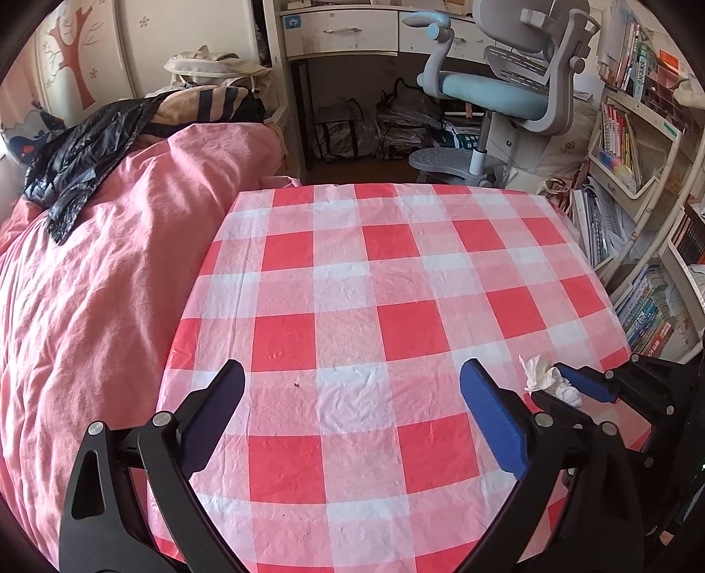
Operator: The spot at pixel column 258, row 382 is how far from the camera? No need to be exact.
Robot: About 21 cm
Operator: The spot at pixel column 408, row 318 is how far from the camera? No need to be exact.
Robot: About 24 cm
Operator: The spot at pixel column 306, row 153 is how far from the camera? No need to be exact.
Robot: About 119 cm
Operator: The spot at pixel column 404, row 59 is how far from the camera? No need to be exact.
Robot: About 109 cm
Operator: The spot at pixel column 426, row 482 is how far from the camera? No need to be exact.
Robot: About 15 cm
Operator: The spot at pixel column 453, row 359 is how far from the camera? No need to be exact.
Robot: About 21 cm
